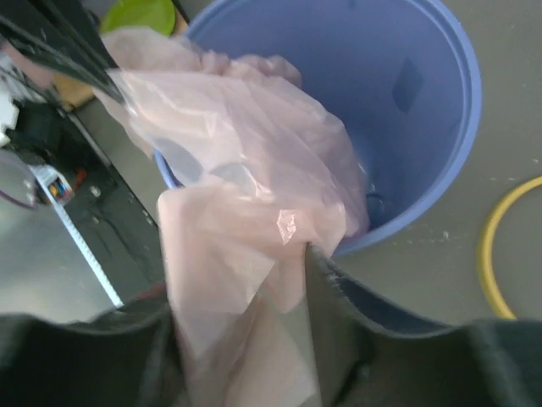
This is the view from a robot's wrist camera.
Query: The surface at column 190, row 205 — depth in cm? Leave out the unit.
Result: 11.5
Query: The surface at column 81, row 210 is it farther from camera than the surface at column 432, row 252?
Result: Yes
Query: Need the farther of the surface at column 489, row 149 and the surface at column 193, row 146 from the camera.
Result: surface at column 489, row 149
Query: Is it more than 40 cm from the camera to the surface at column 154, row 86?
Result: No
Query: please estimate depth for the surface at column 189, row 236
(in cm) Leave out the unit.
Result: 11.1
